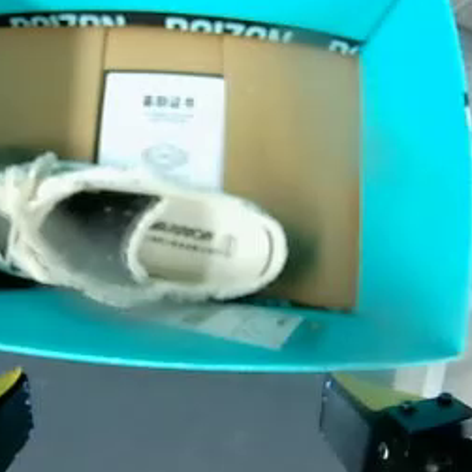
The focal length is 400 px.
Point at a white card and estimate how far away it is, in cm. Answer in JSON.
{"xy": [160, 119], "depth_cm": 34.5}
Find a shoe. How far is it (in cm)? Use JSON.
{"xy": [117, 236], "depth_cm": 28.6}
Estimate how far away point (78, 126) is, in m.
0.34
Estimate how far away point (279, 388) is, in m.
0.35
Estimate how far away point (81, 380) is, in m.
0.35
